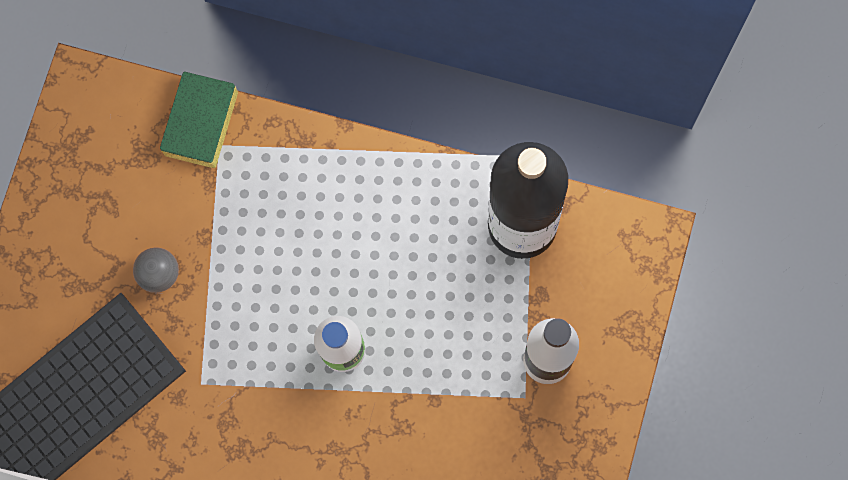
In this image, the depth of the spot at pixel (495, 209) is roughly 1.82 metres.
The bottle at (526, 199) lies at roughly 1.74 metres from the camera.
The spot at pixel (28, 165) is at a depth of 2.04 metres.
